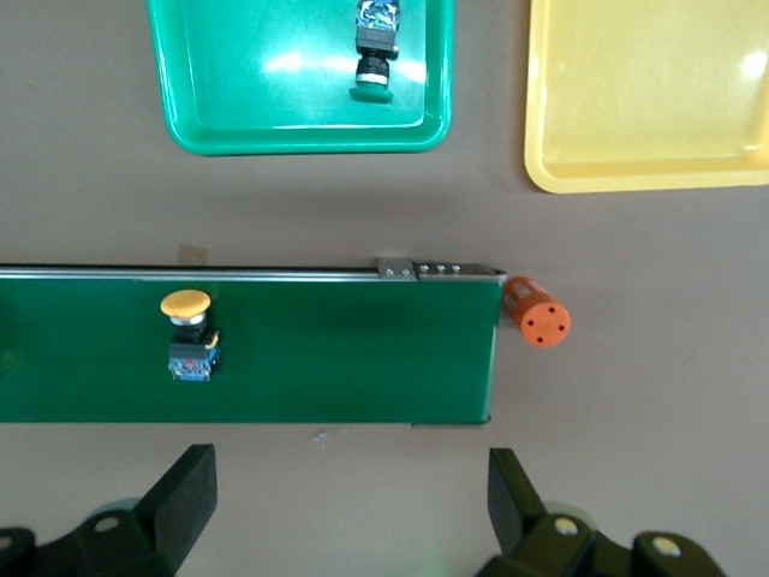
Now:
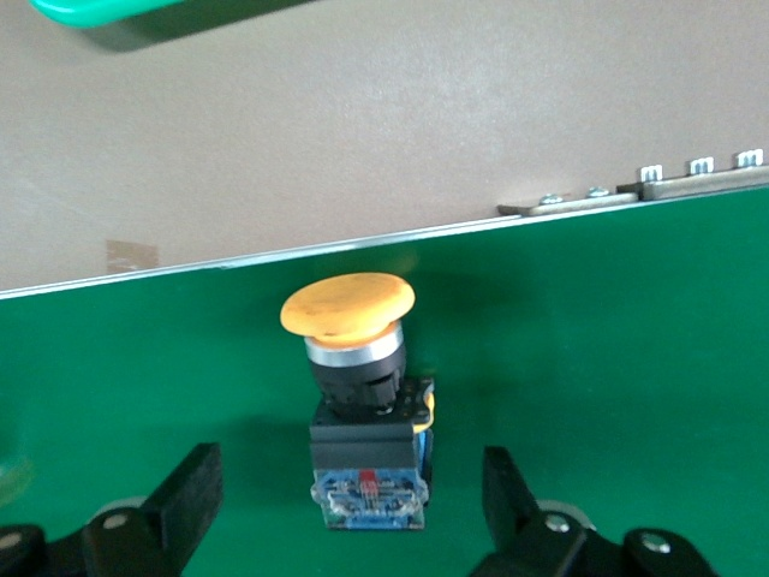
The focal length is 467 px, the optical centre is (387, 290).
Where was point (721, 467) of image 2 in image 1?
[434, 372]
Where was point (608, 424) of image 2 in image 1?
[398, 354]
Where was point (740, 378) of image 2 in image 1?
[443, 342]
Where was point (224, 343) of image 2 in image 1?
[257, 309]
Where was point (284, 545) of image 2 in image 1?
[269, 390]
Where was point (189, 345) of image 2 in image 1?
[242, 308]
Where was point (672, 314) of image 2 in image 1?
[422, 318]
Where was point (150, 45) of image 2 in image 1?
[221, 156]
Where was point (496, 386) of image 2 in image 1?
[360, 336]
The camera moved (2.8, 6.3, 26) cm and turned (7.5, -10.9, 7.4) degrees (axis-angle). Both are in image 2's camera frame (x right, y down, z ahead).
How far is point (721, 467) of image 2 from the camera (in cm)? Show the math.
In image 1: (434, 372)
Lens distortion: small
Without the rotation = (434, 372) rotated by (-7.5, 10.9, -7.4) degrees = (545, 428)
Shift in x = 545 − 721 = -176 px
Pixels from centre = 545 − 387 = 158 px
Depth = (focal length × move right − pixels from centre × move ahead) ÷ shift = (467 × 2.8 − 158 × 26) ÷ (-176) = (1307.6 − 4108) ÷ (-176) = -2800.4 ÷ (-176) = 15.9 cm
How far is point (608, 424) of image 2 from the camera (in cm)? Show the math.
In image 1: (398, 354)
Lens distortion: small
Without the rotation = (398, 354) rotated by (-7.5, 10.9, -7.4) degrees = (503, 412)
Shift in x = 503 − 608 = -105 px
Pixels from centre = 503 − 387 = 116 px
Depth = (focal length × move right − pixels from centre × move ahead) ÷ shift = (467 × 2.8 − 116 × 26) ÷ (-105) = (1307.6 − 3016) ÷ (-105) = -1708.4 ÷ (-105) = 16.3 cm
